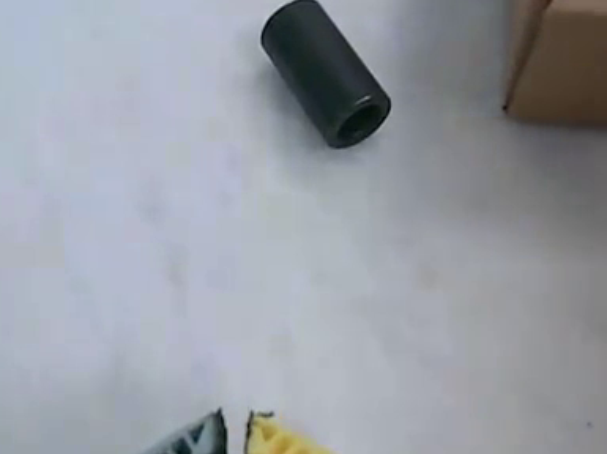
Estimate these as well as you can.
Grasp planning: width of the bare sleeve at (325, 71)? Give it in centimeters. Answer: 1.8cm
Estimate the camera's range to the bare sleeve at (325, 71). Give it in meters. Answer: 0.172m
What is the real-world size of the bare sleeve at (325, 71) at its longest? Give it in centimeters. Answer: 3.9cm
